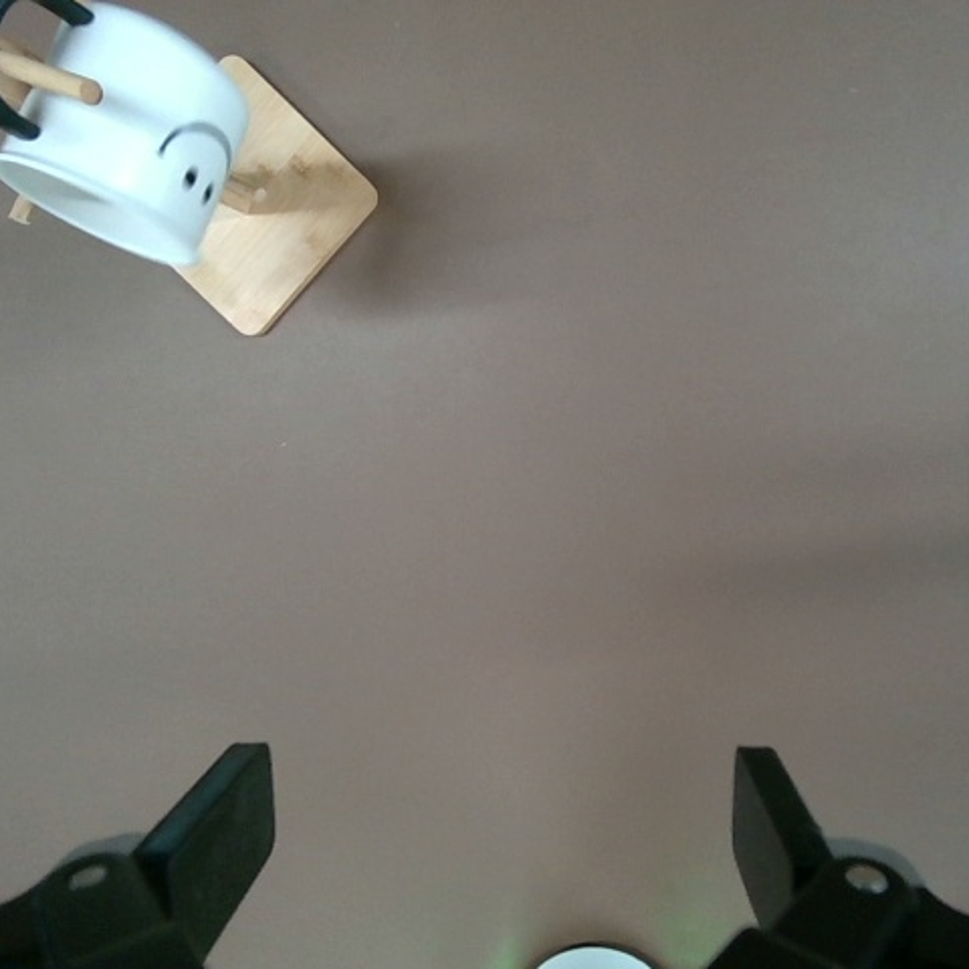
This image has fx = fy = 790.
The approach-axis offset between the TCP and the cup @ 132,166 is 20.2cm.
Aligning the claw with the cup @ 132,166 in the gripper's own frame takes 17.9cm left and 19.2cm up.
